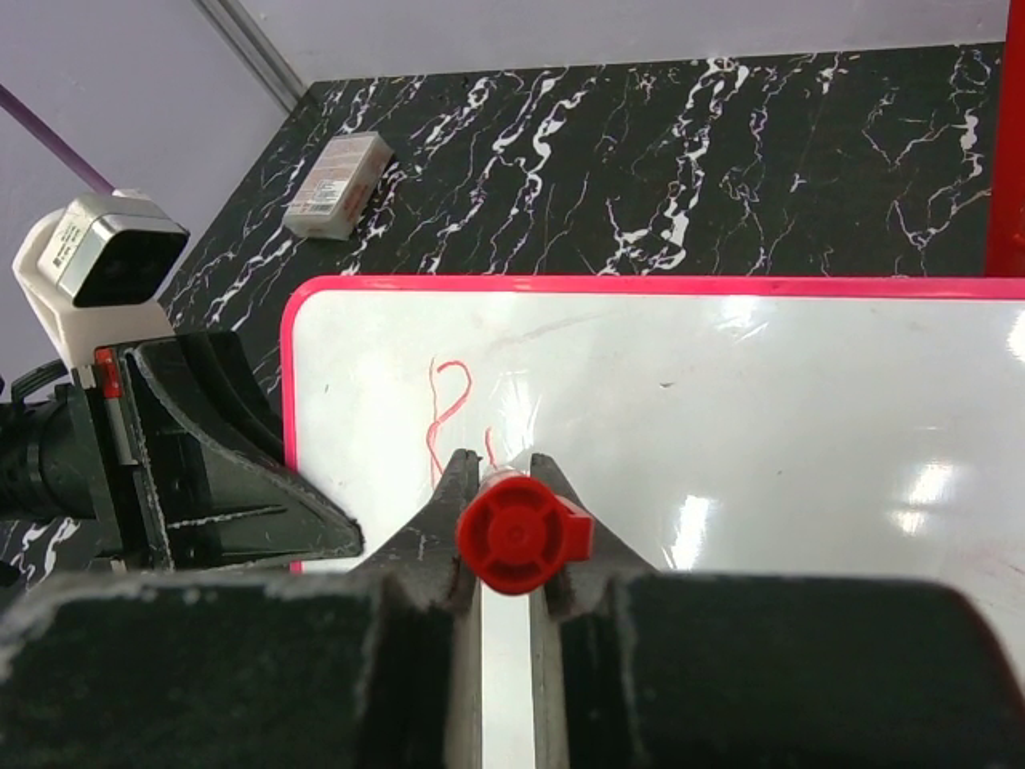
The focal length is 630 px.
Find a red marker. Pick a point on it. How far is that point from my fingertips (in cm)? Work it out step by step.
Where the fingertips would meet: at (511, 473), depth ≈ 14.9 cm
Red marker: at (513, 537), depth ≈ 8.1 cm
Forward = object depth − fingertip depth = 8.1 − 14.9 = -6.8 cm
Right of the fingertips ≈ 0.1 cm
Down from the fingertips ≈ 0.0 cm
Distance = √(forward² + right² + down²) = √((-6.8)² + 0.1² + 0.0²) = 6.8 cm
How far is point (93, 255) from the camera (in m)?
0.24
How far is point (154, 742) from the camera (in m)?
0.03
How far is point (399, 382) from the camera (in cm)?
24.5
